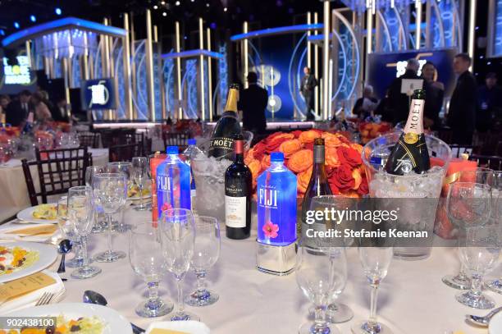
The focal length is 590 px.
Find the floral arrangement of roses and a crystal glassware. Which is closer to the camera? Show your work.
Floral arrangement of roses: at (303, 160), depth ~ 148.9 cm
Crystal glassware: at (179, 252), depth ~ 115.9 cm
Depths: 115.9 < 148.9
Closer to the camera: crystal glassware
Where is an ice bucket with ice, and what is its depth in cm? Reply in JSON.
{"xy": [408, 188], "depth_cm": 134.7}
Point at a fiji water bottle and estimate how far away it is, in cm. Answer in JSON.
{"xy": [276, 217], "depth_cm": 133.7}
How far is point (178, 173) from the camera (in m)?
1.547
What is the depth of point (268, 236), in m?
1.342
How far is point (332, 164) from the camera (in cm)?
149.6
